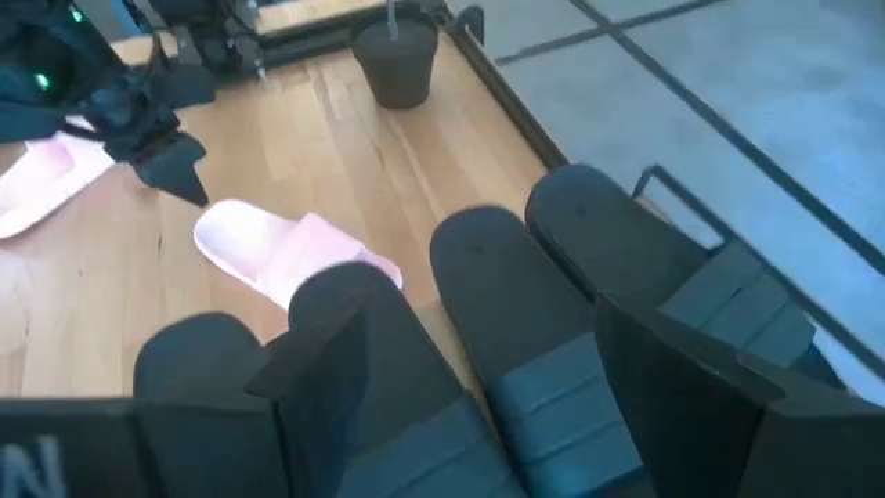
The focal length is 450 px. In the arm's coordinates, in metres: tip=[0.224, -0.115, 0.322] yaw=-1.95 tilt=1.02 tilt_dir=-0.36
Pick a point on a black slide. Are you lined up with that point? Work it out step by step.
Black slide: pixel (520, 311)
Spot straight below the gripper: (474, 452)
Gap right in the image ~ 0.032 m
Gap up in the image ~ 0.087 m
Image right, in the arm's axes = (cos(yaw), sin(yaw)) = (cos(-1.95), sin(-1.95)) = (-0.370, -0.929)
Image up, in the arm's axes = (-sin(yaw), cos(yaw)) = (0.929, -0.370)
Move = gap right * image right + gap up * image up = 0.032 * (-0.370, -0.929) + 0.087 * (0.929, -0.370) = (0.069, -0.062) m
Target = tip + move = (0.224, -0.115) + (0.069, -0.062) = (0.293, -0.177) m
Distance to move = sqrt(0.069**2 + (-0.062)**2) = 0.093 m
Lined up (within 0.02 m)? 0.093 >= 0.02, so no
